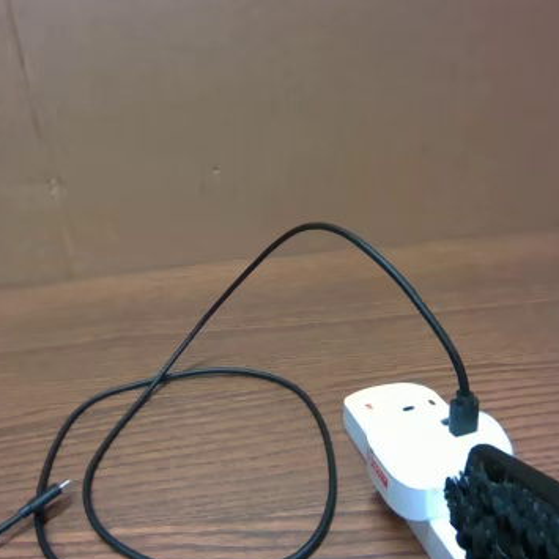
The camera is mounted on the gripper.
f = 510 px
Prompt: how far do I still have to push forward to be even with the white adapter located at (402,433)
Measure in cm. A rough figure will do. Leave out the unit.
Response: 14

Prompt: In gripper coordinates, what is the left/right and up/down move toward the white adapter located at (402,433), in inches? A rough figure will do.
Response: right 4, down 5

